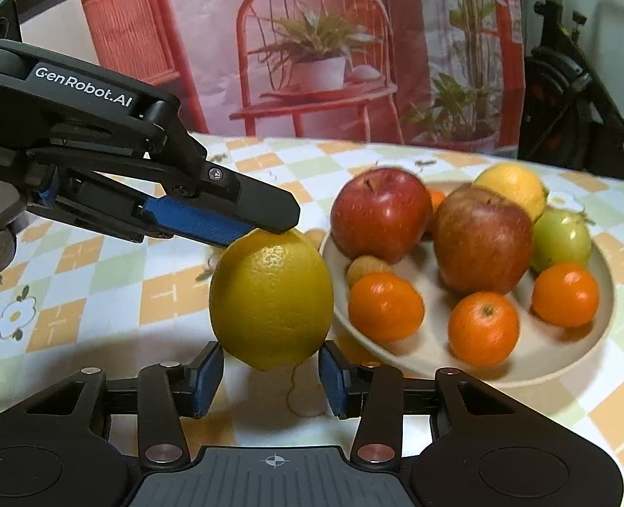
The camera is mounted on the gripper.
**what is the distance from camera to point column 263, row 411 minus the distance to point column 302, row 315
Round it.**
4 cm

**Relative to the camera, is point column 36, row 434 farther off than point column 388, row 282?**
no

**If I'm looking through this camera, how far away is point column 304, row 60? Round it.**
81 cm

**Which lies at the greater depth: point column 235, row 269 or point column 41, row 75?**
point column 235, row 269

